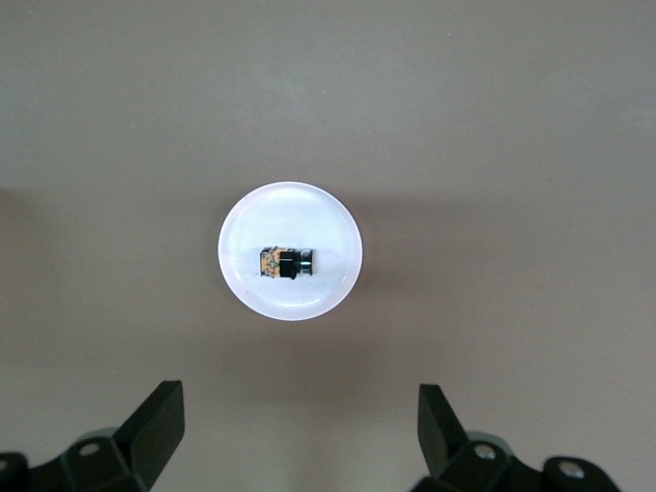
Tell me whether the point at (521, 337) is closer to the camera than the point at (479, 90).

no

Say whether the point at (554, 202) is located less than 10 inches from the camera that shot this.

no

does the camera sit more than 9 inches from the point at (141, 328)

yes

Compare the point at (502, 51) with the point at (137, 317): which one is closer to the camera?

point at (502, 51)

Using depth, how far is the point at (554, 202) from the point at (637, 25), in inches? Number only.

8.5

